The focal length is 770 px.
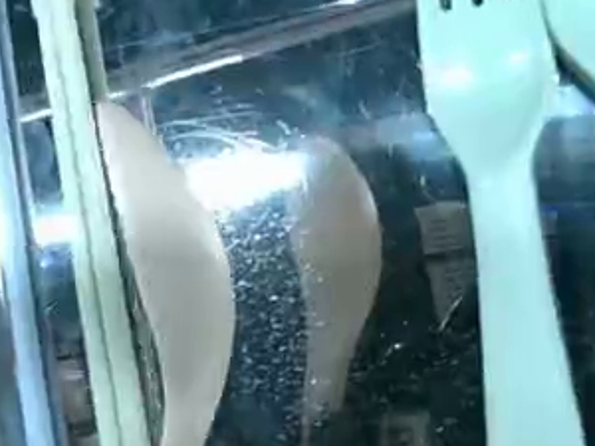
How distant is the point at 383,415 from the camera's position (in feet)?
0.580

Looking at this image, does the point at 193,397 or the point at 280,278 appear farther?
the point at 280,278

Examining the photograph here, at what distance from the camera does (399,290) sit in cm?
17.5

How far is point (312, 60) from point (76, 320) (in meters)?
0.090

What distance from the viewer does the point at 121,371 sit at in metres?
0.197

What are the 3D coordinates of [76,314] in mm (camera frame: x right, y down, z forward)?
(-60, 24, 201)

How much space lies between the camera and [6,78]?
0.674ft

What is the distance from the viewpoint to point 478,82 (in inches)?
6.43

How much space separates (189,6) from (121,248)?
6.2 cm

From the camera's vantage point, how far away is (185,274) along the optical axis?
5.48 inches

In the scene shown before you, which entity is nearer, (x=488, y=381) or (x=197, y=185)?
(x=488, y=381)

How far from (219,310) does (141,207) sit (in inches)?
0.94

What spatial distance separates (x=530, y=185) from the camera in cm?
16.1

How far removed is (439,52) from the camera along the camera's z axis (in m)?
0.166

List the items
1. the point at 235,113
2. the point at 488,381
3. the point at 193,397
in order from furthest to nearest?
the point at 235,113, the point at 488,381, the point at 193,397

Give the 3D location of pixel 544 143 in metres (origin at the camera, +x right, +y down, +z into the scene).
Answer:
(0.049, -0.015, 0.165)

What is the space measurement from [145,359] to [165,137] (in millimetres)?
57

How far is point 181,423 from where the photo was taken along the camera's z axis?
13.7 cm

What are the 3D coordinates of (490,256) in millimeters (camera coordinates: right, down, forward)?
(39, 7, 163)

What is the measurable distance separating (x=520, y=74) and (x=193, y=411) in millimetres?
91

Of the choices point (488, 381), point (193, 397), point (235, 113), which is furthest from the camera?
point (235, 113)

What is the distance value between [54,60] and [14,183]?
35 millimetres
